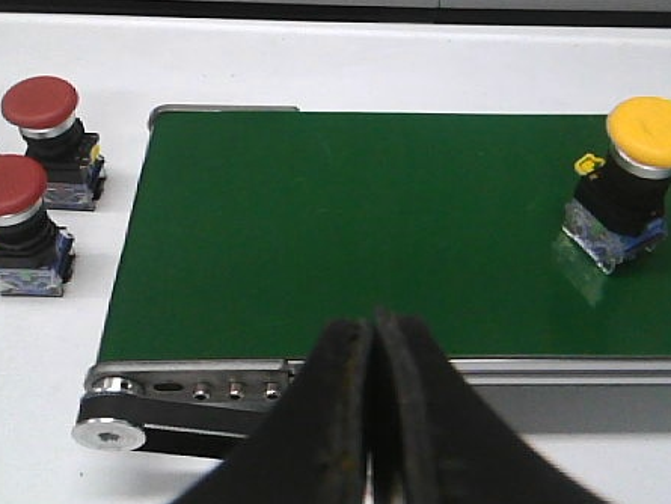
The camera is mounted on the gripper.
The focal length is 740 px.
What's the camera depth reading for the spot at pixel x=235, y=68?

526mm.

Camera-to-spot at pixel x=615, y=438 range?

366mm.

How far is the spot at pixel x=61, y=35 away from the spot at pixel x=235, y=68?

132mm.

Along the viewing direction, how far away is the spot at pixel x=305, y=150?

384mm.

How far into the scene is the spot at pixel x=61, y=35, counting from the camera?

543mm.

